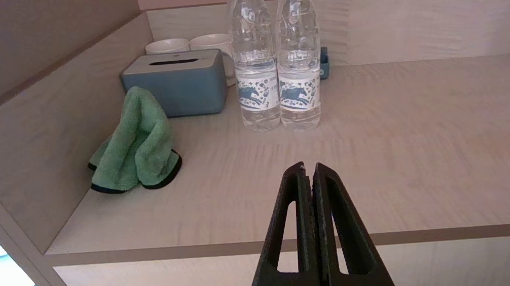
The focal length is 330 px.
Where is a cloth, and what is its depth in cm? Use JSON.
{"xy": [135, 158], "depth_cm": 43.3}
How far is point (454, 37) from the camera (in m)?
0.72
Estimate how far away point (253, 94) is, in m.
0.50
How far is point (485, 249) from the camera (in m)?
0.37
